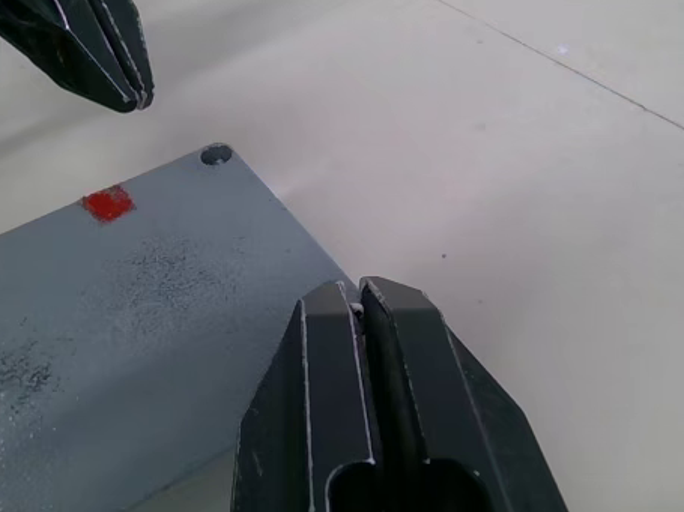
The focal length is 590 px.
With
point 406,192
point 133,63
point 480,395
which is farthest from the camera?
point 406,192

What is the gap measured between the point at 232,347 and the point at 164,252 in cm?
2.9

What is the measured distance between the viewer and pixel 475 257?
0.619 feet

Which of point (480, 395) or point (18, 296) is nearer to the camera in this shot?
point (480, 395)

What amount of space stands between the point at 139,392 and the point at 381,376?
4.6 centimetres

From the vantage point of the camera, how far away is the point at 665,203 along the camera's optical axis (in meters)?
0.211

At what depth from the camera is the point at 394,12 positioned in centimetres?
29.3

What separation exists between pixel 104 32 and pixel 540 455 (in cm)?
11.8

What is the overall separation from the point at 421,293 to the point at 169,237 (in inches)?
2.33

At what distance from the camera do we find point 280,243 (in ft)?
0.401

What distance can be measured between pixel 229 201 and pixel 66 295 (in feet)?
0.130

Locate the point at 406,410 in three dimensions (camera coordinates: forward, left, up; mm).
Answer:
(66, -7, -17)

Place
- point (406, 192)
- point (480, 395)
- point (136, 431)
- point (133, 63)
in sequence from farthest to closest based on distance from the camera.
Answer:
point (406, 192), point (133, 63), point (136, 431), point (480, 395)

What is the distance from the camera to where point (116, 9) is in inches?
4.90

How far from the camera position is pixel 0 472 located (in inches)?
3.46

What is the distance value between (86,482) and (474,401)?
61 millimetres

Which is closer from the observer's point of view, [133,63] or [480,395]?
[480,395]

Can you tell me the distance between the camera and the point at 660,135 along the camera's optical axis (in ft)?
0.773

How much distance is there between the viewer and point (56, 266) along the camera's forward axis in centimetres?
11.7

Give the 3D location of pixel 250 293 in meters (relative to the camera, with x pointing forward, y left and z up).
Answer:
(0.113, 0.018, -0.007)

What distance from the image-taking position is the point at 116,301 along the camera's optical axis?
0.111m

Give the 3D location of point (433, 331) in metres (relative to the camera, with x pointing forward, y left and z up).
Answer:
(0.076, -0.012, -0.010)
